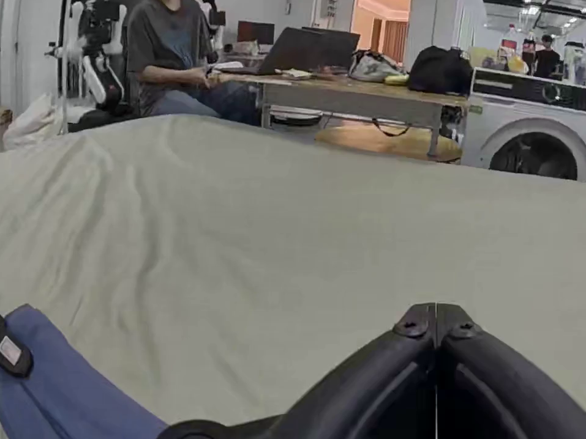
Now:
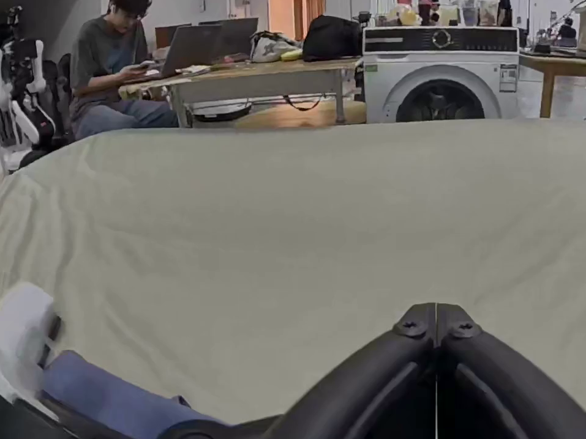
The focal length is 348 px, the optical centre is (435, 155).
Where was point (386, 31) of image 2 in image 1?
[497, 75]
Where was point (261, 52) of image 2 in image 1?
[363, 71]
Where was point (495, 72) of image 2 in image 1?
out of view
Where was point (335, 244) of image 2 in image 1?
[496, 307]
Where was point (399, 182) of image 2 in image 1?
[535, 243]
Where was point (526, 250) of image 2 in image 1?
out of view
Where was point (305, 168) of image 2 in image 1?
[429, 208]
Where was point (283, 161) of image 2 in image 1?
[401, 195]
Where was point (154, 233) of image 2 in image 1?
[268, 255]
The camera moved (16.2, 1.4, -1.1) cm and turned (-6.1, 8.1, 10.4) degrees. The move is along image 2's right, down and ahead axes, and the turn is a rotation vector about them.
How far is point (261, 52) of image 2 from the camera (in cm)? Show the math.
In image 1: (363, 71)
Lens distortion: too large to triangulate
Depth by eye ≈ 128.3 cm
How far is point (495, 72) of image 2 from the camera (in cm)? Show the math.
In image 1: out of view, so can't triangulate
Depth by eye ≈ 126.9 cm
